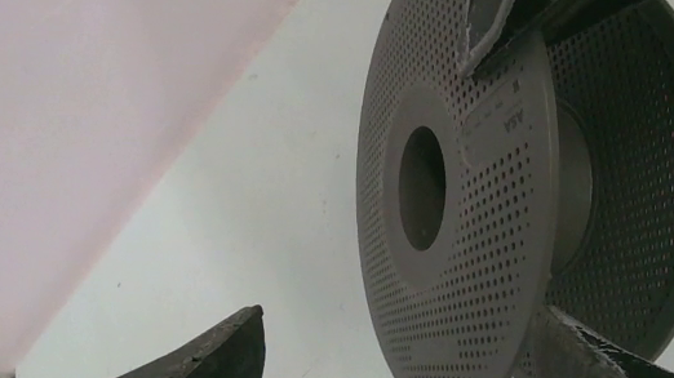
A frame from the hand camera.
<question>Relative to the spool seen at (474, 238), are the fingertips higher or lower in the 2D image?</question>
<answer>Lower</answer>
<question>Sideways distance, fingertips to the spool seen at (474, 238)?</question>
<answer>Right by 2.6 cm</answer>
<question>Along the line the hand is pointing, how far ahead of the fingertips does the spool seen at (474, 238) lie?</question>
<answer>4.8 cm</answer>
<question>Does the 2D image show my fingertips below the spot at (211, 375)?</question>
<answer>No</answer>
